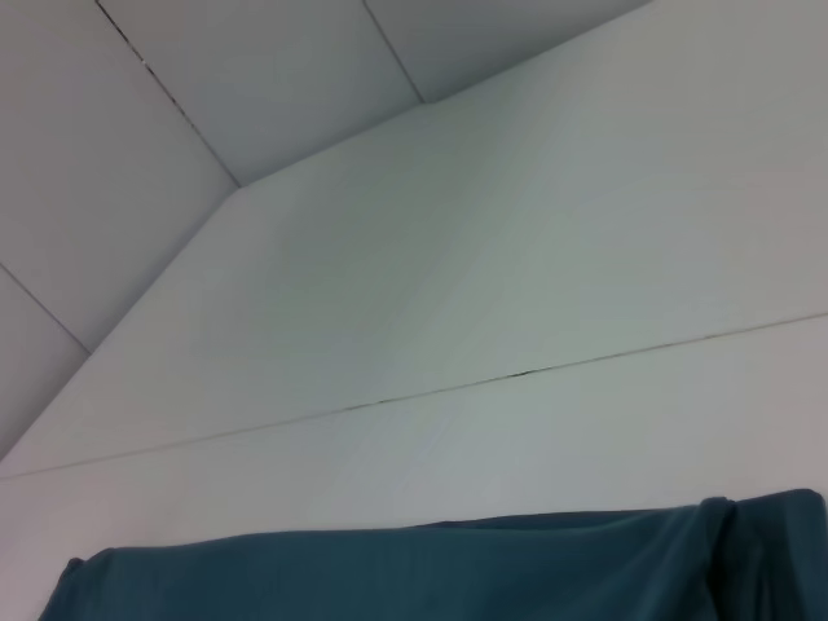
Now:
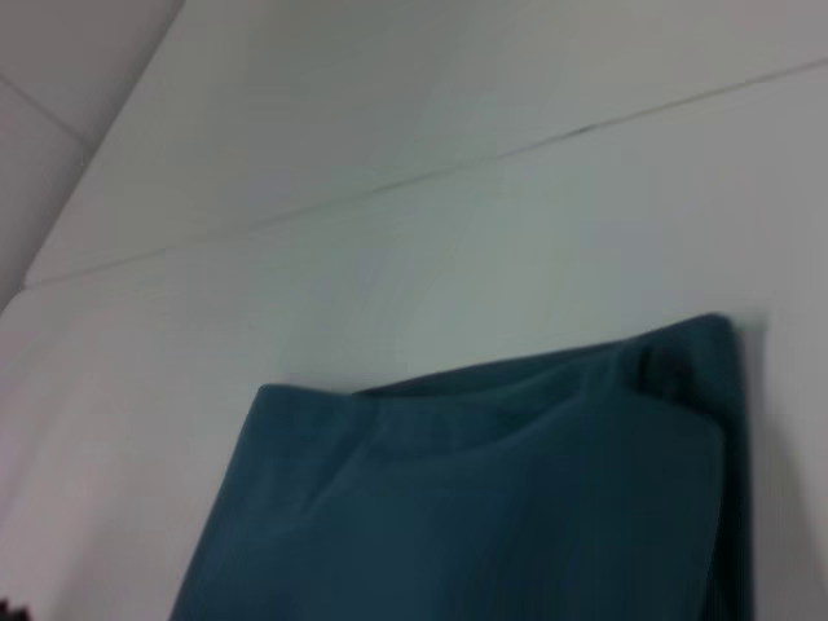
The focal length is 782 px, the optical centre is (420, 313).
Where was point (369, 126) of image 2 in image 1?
[346, 353]
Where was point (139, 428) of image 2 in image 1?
out of view
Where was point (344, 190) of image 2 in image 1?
[316, 408]
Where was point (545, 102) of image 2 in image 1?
[498, 347]
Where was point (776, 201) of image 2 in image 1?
[681, 448]
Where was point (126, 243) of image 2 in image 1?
[103, 444]
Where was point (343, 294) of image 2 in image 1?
[302, 505]
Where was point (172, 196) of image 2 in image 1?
[156, 402]
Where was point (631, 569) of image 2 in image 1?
out of view
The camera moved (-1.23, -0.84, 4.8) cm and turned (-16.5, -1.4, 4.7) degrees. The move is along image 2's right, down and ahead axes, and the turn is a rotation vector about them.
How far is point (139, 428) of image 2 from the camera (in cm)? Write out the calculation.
In image 1: out of view, so can't triangulate
Estimated depth ≈ 53.5 cm
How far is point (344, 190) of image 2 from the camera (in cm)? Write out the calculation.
In image 1: (316, 408)
Lens distortion: small
With the camera's turn undone = (316, 408) rotated by (16.5, 1.4, -4.7) degrees = (334, 189)
Disparity in x = 334 − 344 = -10 px
Pixels from centre = 334 − 420 = -86 px
Depth = (focal length × move right − pixels from centre × move ahead) / disparity = (782 × (-1.23) − (-86) × 4.8) / (-10) = (-961.86 − (-412.8)) / (-10) = -549.06 / (-10) = 54.9 cm
